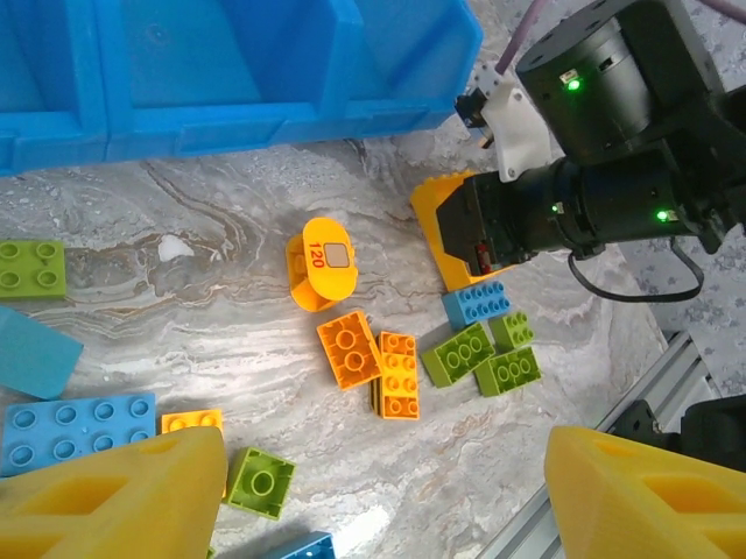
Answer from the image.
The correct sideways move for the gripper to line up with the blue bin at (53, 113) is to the left.
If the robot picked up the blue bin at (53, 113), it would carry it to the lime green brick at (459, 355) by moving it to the right in the frame.
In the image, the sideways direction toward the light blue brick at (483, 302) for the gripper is right.
